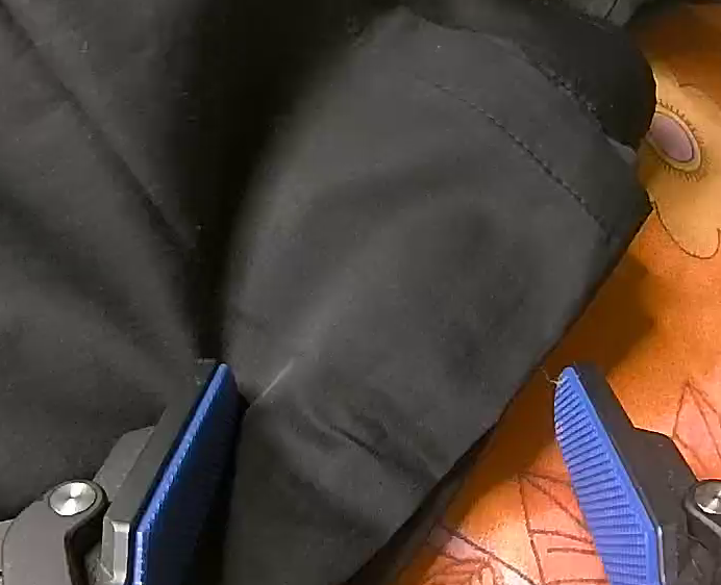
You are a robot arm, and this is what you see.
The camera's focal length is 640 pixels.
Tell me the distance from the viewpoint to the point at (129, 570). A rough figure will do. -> 7 centimetres
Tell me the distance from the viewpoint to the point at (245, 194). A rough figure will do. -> 14 centimetres
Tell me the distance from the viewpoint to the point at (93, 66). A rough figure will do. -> 13 centimetres
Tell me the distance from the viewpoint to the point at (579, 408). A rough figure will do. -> 11 centimetres
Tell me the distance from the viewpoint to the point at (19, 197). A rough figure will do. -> 12 centimetres
